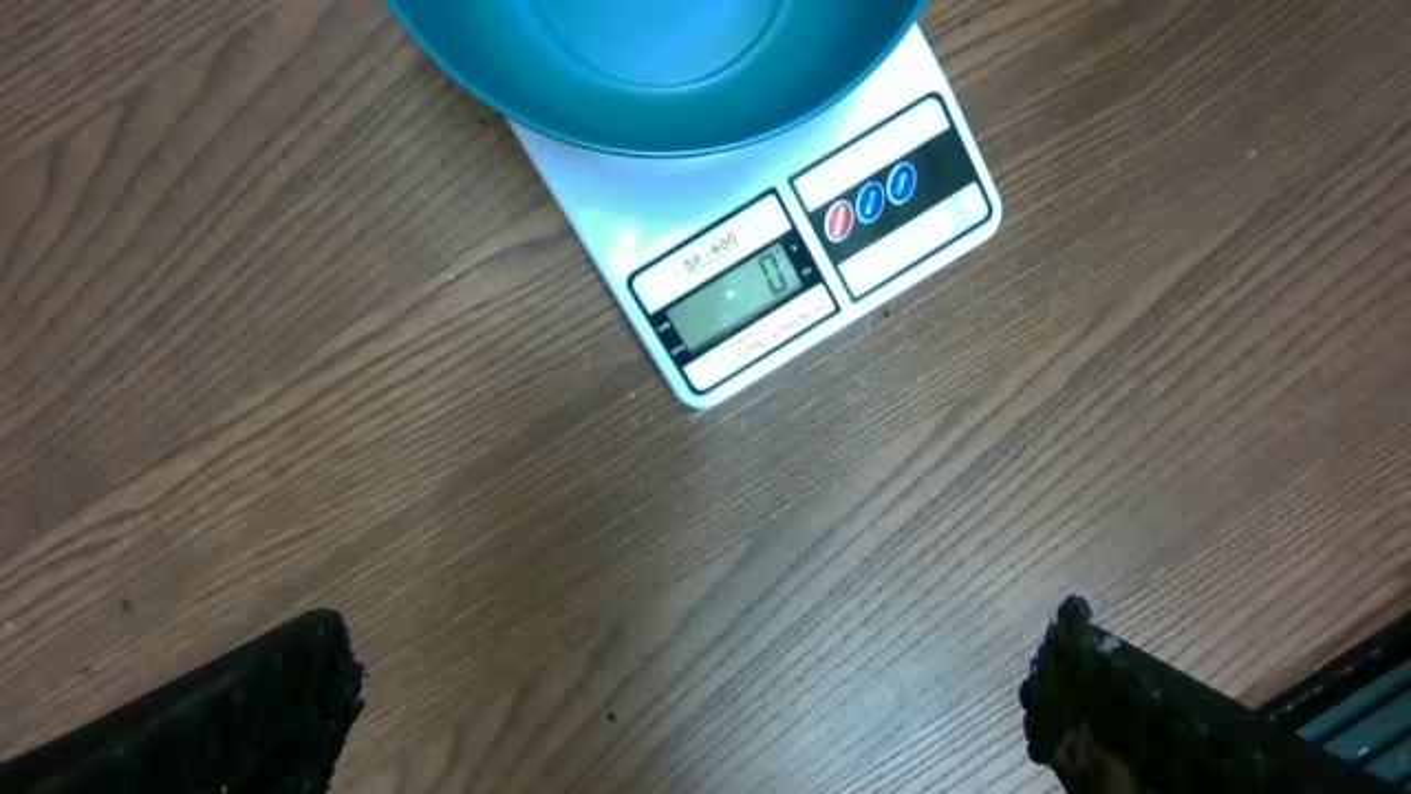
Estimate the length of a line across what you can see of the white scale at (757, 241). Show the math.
Real size ~ 15.1 cm
Edges: (602, 273), (941, 70)
Size in pixels = sqrt((941 - 602)**2 + (273 - 70)**2) = 395 px
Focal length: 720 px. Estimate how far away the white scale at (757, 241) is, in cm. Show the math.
Depth = focal length * real size / size in pixels = 720 * 15.1 / 395 = 27.5 cm
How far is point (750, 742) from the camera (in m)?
0.321
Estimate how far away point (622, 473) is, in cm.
30.3
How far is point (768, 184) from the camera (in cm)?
27.3
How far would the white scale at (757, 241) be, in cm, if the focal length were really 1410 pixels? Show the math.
Depth = focal length * real size / size in pixels = 1410 * 15.1 / 395 = 53.9 cm
